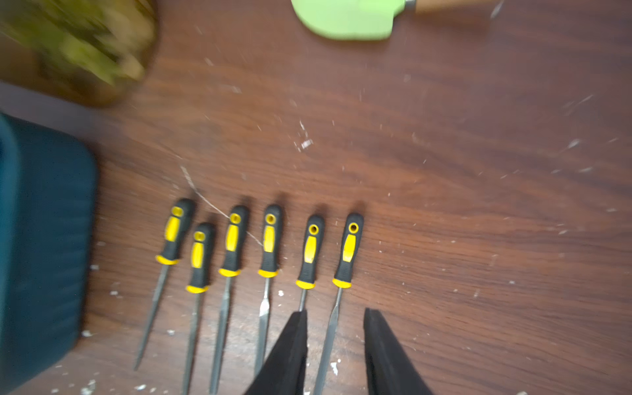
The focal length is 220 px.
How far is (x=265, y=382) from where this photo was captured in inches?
2.47

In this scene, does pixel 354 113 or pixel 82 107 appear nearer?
pixel 354 113

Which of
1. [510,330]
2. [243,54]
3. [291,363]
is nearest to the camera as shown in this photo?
[291,363]

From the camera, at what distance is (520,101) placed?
19.9 cm

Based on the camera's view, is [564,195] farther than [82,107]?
No

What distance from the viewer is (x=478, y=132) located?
201mm

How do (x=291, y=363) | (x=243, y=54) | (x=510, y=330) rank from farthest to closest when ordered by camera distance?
(x=243, y=54) > (x=510, y=330) > (x=291, y=363)

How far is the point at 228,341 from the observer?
21.5 centimetres

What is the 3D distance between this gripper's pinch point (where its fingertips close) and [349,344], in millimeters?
132

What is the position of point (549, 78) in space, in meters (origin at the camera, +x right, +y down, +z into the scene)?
(0.202, -0.100, 0.197)

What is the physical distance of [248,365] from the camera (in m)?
0.212

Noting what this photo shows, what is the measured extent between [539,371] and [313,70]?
0.321 m

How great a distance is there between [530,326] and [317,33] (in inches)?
12.42

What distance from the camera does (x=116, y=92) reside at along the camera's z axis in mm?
233

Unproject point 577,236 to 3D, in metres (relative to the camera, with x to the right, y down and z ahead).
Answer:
(0.218, 0.031, 0.189)

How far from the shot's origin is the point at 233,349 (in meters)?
0.214

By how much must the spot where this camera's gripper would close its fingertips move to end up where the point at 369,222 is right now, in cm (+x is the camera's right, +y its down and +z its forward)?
(4.2, -3.0, 11.1)

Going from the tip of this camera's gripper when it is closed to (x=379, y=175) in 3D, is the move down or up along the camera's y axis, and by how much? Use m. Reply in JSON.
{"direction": "up", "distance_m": 0.070}

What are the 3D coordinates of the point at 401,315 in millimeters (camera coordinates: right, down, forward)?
(71, 98, 200)

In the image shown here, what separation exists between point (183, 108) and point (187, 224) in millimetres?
114

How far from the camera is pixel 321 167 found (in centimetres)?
21.3

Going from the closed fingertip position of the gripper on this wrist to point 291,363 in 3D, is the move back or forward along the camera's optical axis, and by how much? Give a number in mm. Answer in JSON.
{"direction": "back", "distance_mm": 30}

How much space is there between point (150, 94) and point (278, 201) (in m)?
0.177

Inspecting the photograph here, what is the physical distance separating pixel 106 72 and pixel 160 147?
80mm

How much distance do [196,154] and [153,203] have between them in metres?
0.066

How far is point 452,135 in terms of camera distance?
0.665 feet

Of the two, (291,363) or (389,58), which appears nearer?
(291,363)
